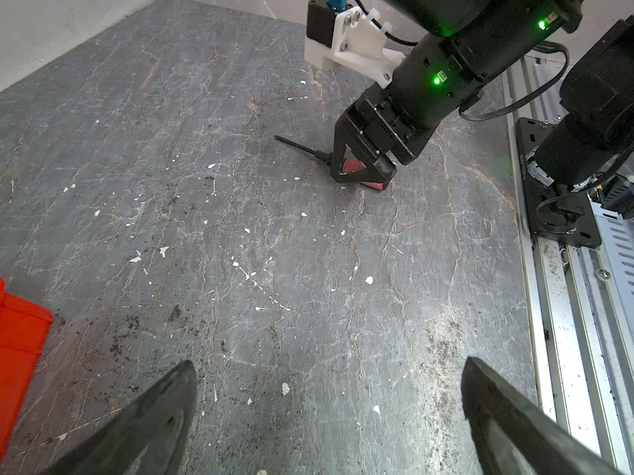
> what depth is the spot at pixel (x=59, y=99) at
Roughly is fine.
About 40 centimeters
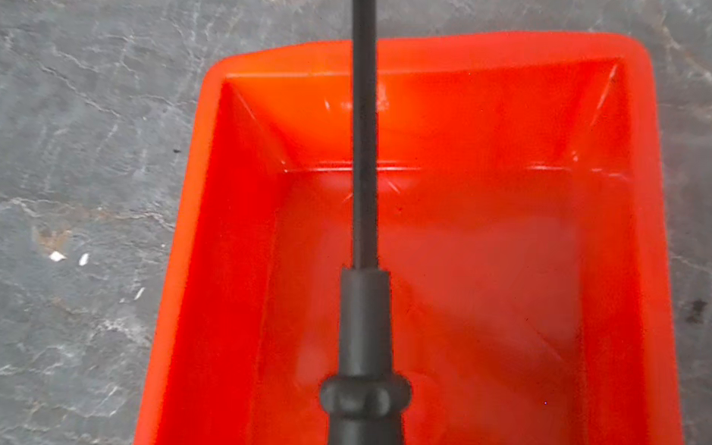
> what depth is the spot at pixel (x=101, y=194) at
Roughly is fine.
About 24 centimeters
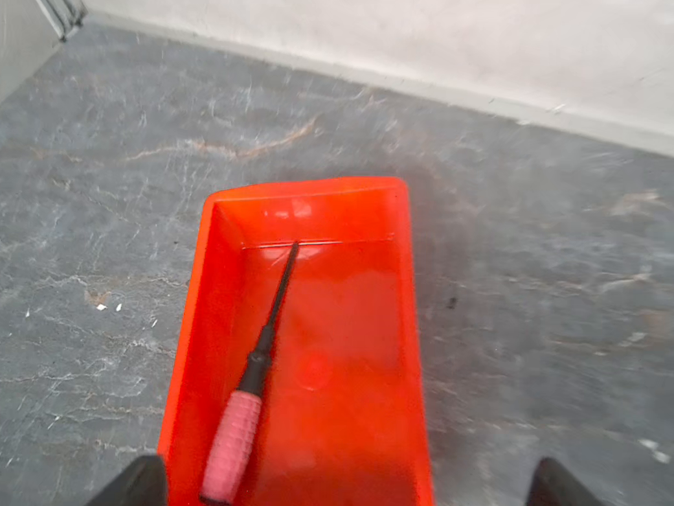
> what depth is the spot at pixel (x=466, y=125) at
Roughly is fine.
About 37 centimeters
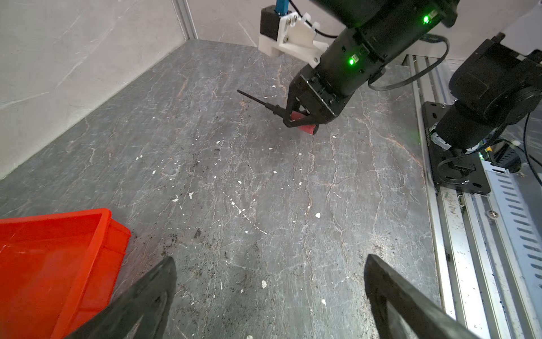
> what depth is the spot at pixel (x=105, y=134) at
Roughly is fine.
About 41 centimeters
